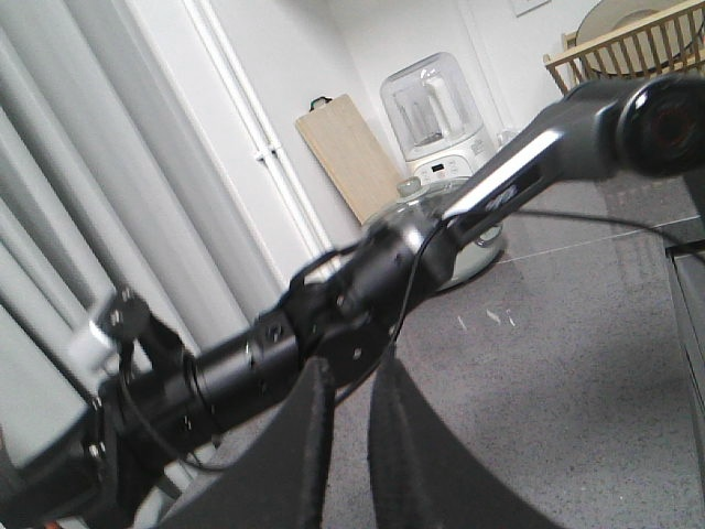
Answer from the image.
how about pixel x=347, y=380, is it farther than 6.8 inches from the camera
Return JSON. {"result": true}
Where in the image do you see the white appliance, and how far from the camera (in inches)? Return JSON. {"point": [441, 120], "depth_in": 50.3}
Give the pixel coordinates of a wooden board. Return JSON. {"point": [347, 150]}
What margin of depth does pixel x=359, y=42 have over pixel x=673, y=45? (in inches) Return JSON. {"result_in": 19.1}
